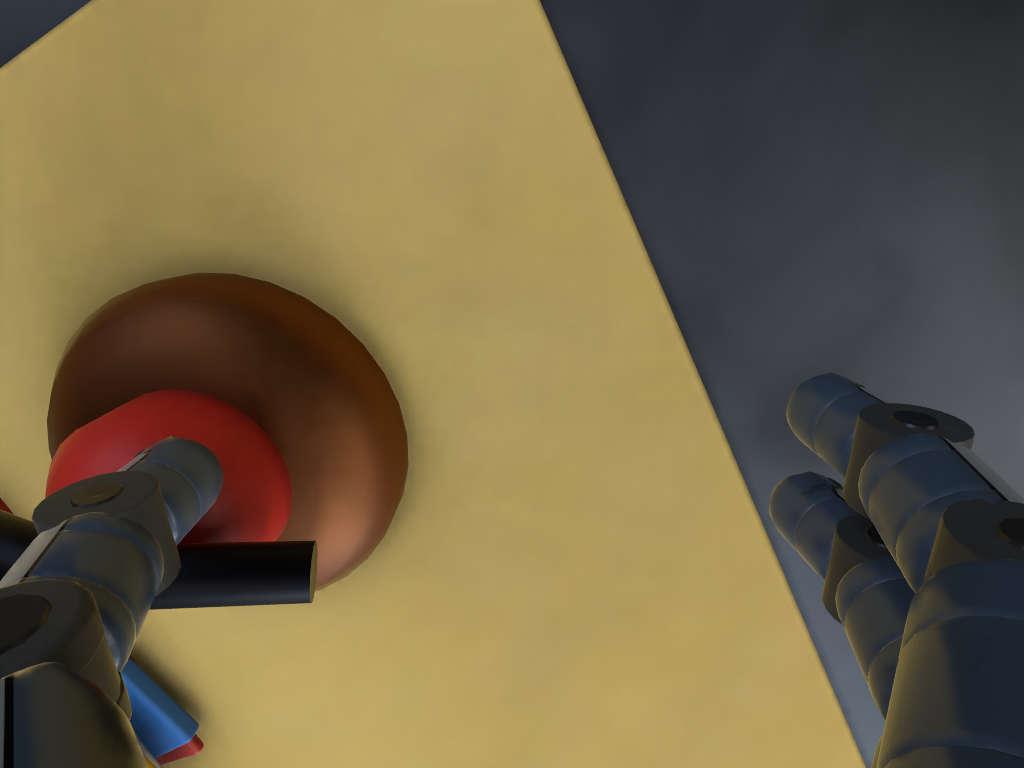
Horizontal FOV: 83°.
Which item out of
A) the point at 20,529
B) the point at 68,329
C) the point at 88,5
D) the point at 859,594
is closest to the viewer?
the point at 859,594

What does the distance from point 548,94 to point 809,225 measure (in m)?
0.08

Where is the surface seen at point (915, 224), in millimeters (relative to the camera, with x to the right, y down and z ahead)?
(109, -43, 157)

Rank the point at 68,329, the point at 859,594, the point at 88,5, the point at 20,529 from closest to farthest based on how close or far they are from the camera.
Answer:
the point at 859,594
the point at 20,529
the point at 88,5
the point at 68,329

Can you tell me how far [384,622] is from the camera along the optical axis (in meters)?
0.21

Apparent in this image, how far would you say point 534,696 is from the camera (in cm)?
21.8

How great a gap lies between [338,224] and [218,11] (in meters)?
0.06

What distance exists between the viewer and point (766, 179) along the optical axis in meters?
0.15

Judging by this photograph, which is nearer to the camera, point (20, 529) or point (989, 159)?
point (20, 529)

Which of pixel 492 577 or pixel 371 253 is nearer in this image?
pixel 371 253

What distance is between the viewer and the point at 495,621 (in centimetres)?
20.7

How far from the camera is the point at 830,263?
162 millimetres

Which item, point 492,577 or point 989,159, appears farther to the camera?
point 492,577

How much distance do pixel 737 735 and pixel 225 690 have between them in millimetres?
197

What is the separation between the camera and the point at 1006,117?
0.481 feet

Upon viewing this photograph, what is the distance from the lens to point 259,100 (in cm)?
15.4

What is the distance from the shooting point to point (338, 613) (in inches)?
8.31

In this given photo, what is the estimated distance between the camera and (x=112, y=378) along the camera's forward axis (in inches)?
6.14

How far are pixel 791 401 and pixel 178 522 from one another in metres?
0.12

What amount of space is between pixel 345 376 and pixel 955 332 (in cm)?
17.3

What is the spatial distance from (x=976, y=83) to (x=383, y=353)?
0.17 meters

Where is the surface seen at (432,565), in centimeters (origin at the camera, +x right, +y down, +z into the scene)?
(-2.7, 6.3, 20.1)

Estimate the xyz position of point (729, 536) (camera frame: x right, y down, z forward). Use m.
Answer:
(0.071, 0.049, 0.189)
